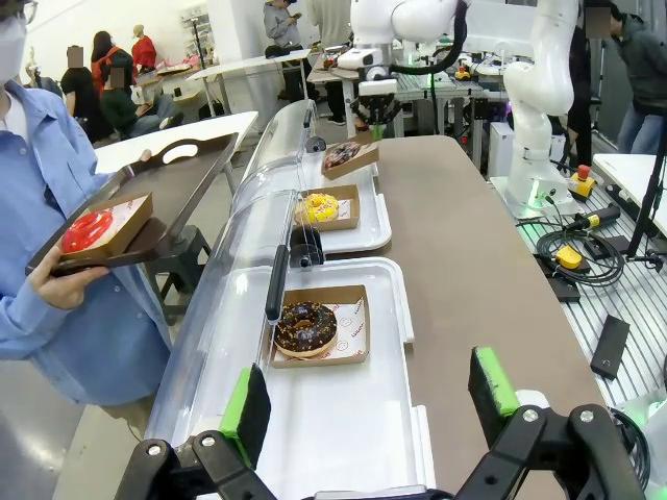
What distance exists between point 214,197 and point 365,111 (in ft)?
6.898

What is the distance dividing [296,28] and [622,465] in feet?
13.564

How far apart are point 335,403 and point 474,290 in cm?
28.8

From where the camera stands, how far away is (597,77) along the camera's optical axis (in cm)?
287.1

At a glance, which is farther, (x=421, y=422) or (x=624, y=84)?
(x=624, y=84)

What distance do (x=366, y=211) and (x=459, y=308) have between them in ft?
0.994

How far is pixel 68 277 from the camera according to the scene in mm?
395

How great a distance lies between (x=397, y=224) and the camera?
0.737m

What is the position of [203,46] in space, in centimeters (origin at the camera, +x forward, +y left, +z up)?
(388.5, 155.4, 251.5)

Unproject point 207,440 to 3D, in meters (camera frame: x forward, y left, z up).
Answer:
(0.092, 0.035, -0.051)

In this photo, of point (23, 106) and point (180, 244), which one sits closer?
point (23, 106)

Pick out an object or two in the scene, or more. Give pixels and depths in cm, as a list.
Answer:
- chocolate donut (304, 326): 51.9 cm
- yellow donut (320, 206): 75.8 cm
- red donut (87, 230): 41.0 cm

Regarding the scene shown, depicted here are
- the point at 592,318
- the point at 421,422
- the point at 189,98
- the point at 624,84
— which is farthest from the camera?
the point at 189,98

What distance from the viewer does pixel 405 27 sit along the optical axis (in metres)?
0.635

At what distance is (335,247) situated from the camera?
652 mm

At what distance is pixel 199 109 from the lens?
3925 mm

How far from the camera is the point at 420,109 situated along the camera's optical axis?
2882mm

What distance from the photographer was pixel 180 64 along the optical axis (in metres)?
3.922
